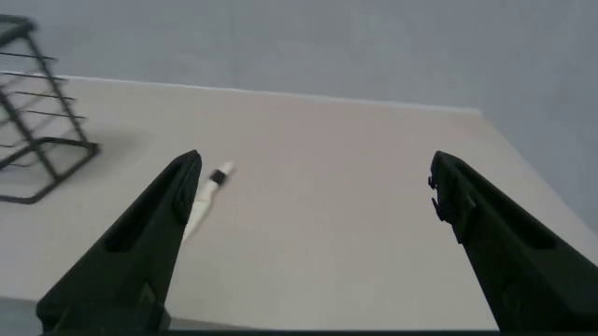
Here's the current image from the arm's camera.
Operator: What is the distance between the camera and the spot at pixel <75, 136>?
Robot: 21.7 inches
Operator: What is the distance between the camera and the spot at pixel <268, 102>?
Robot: 27.5 inches
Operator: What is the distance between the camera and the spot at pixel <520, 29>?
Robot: 22.8 inches
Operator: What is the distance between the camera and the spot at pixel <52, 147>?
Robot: 20.6 inches
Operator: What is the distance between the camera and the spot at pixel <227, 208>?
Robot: 16.8 inches
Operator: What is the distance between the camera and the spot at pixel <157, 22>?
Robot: 26.5 inches
